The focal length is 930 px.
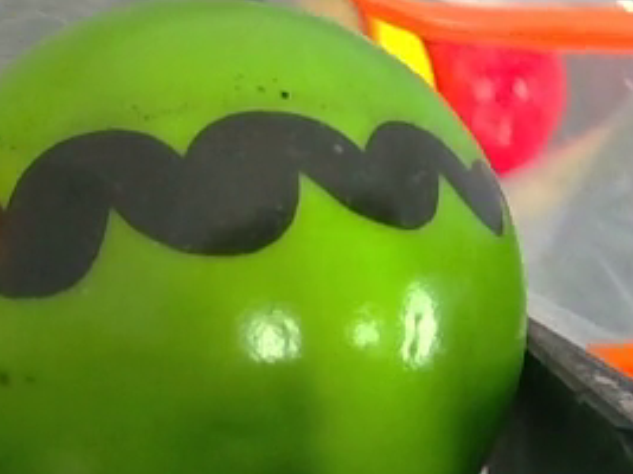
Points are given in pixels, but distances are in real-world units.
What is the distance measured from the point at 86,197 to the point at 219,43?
0.077 ft

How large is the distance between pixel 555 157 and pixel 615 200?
62 mm

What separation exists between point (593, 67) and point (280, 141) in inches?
19.41

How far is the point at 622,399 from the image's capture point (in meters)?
0.106

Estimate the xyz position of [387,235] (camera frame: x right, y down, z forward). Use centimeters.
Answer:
(0.7, 0.0, 9.6)

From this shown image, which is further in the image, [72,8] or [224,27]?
[72,8]

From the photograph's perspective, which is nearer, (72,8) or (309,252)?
(309,252)

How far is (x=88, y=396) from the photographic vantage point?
8.8 cm

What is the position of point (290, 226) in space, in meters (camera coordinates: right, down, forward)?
(-0.003, -0.001, 0.091)

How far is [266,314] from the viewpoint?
0.292 feet

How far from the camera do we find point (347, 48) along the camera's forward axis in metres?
0.108

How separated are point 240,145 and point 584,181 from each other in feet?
1.558

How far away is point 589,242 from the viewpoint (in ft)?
1.778

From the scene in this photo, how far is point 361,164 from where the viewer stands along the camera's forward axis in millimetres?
97

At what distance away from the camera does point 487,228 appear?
0.108 meters

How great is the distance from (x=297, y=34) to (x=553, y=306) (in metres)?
0.436

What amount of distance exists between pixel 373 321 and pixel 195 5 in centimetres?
4.3

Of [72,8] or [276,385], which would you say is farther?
[72,8]

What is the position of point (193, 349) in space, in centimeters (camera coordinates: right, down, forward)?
(-1.2, 1.1, 8.8)

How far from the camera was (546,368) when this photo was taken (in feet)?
0.393

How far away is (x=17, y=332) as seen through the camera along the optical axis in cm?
8.8
